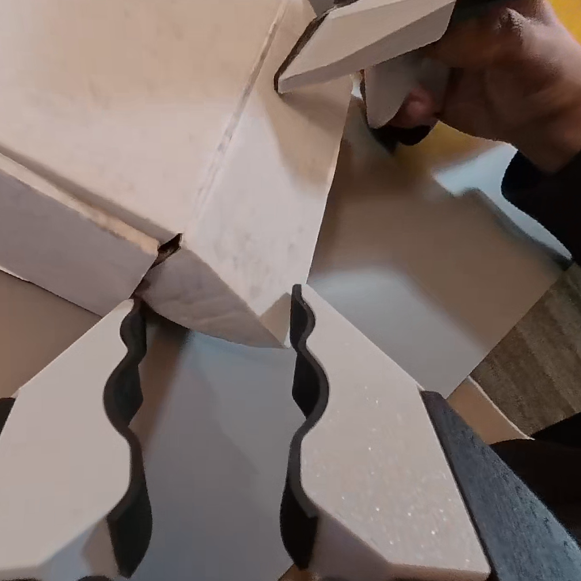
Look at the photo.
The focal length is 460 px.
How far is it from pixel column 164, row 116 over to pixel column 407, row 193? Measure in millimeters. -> Close to 194 mm.
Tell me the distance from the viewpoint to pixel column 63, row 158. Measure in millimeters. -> About 114 mm from the camera.
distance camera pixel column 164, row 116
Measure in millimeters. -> Close to 137 mm.
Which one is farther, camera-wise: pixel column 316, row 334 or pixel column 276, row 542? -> Pixel column 276, row 542, I'd say.
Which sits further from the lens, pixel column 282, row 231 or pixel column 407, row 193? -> pixel column 407, row 193
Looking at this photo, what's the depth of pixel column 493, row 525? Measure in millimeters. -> I'd estimate 70 mm.
